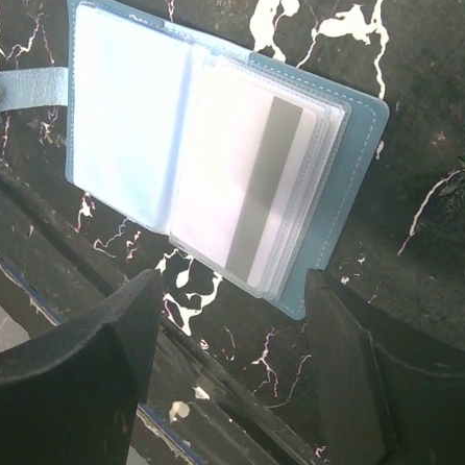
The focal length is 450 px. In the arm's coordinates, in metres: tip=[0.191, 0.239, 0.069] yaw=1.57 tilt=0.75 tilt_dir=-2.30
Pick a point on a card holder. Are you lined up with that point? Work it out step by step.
Card holder: pixel (220, 142)
Spot straight below the gripper: (298, 228)
Gap right in the picture ≈ -0.037 m
Gap up in the picture ≈ 0.031 m
Picture right, in the arm's axes = (cos(yaw), sin(yaw)) = (cos(1.57), sin(1.57)) = (0.001, 1.000)
Picture up, in the arm's axes = (-sin(yaw), cos(yaw)) = (-1.000, 0.001)
Move = gap right × picture right + gap up × picture up = -0.037 × (0.001, 1.000) + 0.031 × (-1.000, 0.001) = (-0.031, -0.037) m
Goal = tip + move = (0.191, 0.239) + (-0.031, -0.037) = (0.160, 0.202) m
Distance to move = √((-0.031)² + (-0.037)²) = 0.048 m
Lined up (within 0.02 m)? 0.048 ≥ 0.02, so no
